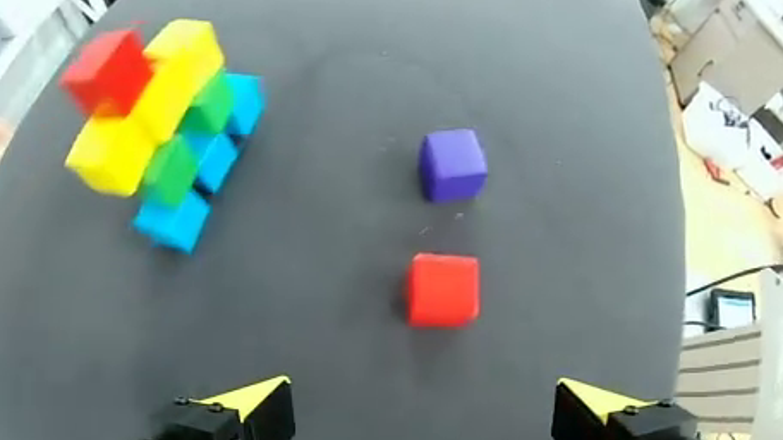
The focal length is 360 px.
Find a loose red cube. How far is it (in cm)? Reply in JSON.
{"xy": [443, 291], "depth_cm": 17.1}
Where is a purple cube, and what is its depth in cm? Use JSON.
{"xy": [454, 165], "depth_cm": 19.1}
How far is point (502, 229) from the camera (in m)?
0.217
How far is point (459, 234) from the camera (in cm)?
21.3
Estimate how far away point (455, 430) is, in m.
0.177
